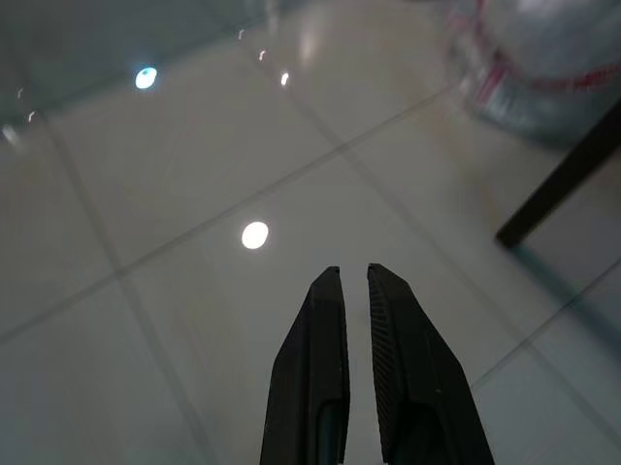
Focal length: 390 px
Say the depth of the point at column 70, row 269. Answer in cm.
Roughly 81.2 centimetres

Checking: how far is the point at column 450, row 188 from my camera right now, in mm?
Roughly 888 millimetres

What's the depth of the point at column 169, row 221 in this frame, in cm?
Roughly 85.6 centimetres

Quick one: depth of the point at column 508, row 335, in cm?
Roughly 74.3 centimetres

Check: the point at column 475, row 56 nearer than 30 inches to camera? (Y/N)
N

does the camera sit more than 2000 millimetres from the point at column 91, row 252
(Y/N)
N

